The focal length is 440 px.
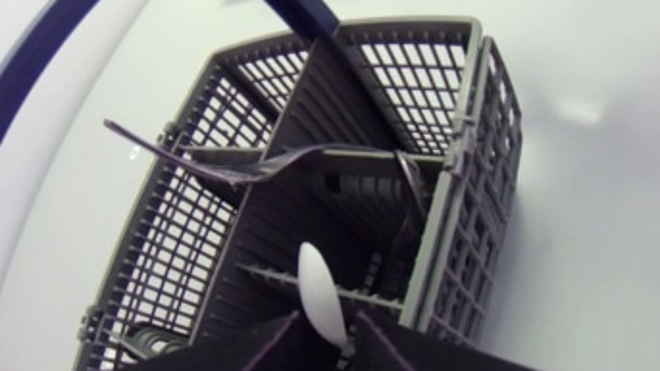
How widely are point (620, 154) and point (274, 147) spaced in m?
0.193

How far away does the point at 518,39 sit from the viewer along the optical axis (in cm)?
28.3

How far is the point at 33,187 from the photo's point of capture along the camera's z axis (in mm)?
590

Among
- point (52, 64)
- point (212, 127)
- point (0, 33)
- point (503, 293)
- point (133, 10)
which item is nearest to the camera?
point (503, 293)

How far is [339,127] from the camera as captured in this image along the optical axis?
209 mm

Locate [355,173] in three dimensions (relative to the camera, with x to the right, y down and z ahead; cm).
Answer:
(1.0, -0.5, 18.2)

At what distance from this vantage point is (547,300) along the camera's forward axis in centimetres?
19.8

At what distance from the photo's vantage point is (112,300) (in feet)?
0.645

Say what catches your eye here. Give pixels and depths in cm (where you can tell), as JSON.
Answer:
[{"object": "pale spoon", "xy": [316, 285]}, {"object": "metal fork", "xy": [251, 173], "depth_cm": 17.1}]

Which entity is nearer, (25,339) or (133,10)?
(25,339)

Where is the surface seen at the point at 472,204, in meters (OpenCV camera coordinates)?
(0.052, 0.007, 0.154)

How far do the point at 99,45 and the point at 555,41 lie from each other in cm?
71.0

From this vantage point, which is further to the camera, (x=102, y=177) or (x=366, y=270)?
(x=102, y=177)

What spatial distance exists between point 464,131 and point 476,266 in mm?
61

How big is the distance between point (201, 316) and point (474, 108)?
13.2cm

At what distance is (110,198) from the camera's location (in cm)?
44.5

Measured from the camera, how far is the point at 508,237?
224mm

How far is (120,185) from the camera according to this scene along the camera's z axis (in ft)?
1.463
